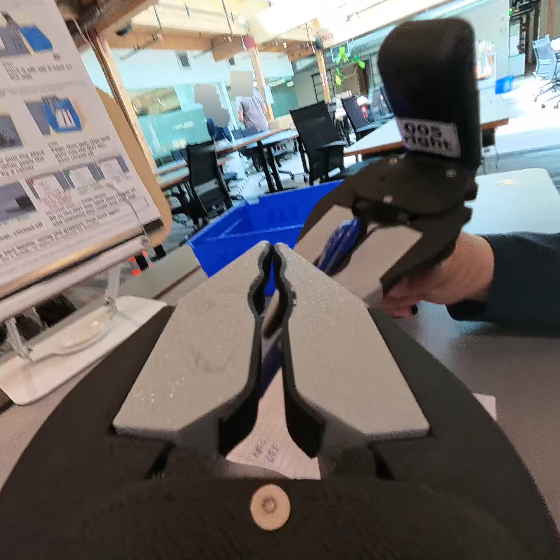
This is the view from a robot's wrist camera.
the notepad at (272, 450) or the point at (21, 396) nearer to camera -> the notepad at (272, 450)
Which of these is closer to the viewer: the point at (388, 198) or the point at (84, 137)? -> the point at (388, 198)
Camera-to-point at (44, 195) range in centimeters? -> 38.9 cm
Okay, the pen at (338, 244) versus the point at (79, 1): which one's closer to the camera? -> the pen at (338, 244)
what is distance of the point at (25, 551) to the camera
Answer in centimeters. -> 4.8 cm
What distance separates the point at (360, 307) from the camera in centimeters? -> 9.6 cm
